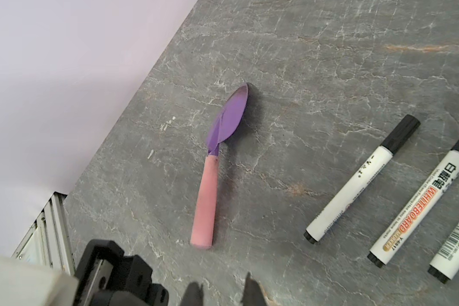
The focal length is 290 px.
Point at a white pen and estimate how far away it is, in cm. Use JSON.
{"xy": [317, 228], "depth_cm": 26.2}
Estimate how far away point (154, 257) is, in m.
0.385
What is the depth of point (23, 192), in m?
0.601
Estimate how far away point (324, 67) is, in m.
0.330
